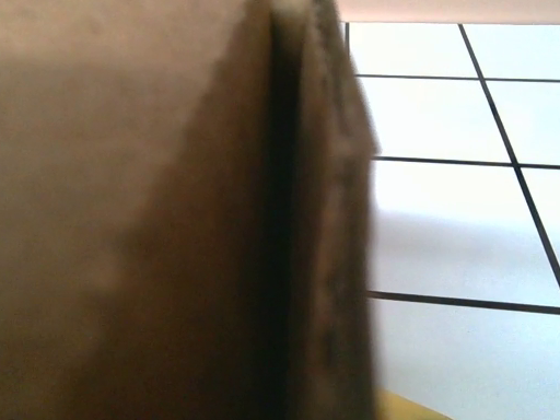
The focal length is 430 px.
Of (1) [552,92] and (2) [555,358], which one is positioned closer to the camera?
(2) [555,358]

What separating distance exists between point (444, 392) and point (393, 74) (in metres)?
0.246

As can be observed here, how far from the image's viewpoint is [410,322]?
190 mm

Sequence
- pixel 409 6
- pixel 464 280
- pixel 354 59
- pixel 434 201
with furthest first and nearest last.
pixel 409 6 > pixel 354 59 > pixel 434 201 > pixel 464 280

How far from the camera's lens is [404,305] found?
0.196 metres

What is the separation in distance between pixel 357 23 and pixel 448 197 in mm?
233

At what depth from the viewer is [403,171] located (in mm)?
260

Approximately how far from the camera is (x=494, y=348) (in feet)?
0.594

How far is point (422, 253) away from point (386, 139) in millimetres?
93

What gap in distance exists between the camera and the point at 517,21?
419mm

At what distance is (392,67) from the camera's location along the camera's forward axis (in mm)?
348

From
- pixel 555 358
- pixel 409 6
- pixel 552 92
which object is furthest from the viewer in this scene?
pixel 409 6

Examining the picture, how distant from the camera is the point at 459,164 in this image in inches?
10.37

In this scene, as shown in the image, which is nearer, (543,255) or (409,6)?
(543,255)

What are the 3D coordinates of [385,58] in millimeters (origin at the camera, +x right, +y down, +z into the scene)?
(85, -123, 358)

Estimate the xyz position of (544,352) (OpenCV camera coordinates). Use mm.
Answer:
(108, 59, 179)

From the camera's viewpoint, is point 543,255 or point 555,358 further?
point 543,255

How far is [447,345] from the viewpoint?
18.2 centimetres

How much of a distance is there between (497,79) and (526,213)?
0.467ft

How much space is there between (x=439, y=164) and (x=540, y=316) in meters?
0.105

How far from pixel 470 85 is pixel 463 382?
9.11 inches

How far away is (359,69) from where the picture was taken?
0.346 m

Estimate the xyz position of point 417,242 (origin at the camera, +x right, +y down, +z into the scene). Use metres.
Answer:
(0.070, 0.016, 0.222)
